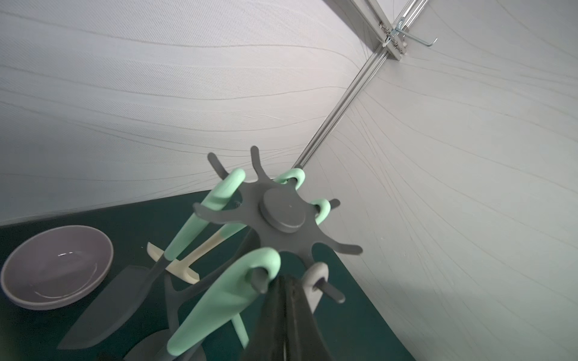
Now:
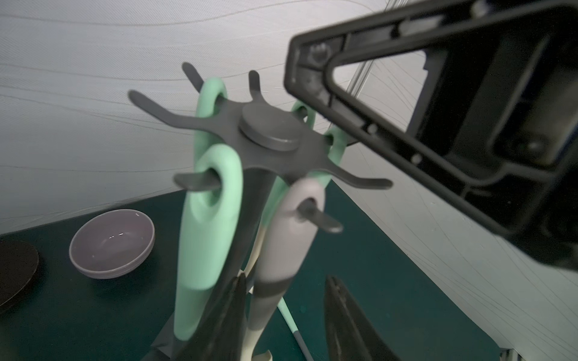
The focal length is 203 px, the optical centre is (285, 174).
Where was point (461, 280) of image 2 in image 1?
[398, 306]
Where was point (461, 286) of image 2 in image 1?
[396, 311]
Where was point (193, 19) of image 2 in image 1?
[193, 44]
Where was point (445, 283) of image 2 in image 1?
[384, 308]
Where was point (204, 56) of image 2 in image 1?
[197, 78]
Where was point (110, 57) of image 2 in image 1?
[94, 65]
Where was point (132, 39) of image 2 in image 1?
[123, 52]
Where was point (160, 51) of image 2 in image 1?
[152, 68]
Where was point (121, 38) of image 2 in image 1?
[110, 49]
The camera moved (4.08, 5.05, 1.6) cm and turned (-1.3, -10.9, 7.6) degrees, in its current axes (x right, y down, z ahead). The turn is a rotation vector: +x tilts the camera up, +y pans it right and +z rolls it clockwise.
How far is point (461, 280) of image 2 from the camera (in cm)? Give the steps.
Match in image 1: (398, 306)
Lens distortion: small, but non-square pixels can throw off triangulation
Depth by eye ≈ 55.4 cm
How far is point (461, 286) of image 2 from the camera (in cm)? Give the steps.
Match in image 1: (396, 311)
Lens distortion: small, but non-square pixels can throw off triangulation
Depth by eye ≈ 55.8 cm
